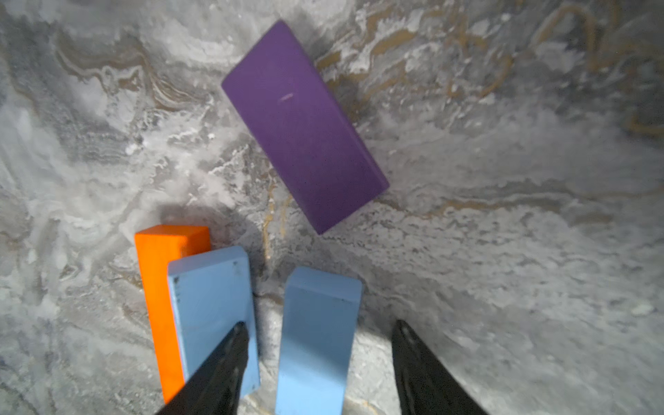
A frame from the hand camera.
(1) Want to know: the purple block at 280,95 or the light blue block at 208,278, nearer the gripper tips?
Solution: The light blue block
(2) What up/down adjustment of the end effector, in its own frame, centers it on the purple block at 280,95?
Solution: Up by 3.3 inches
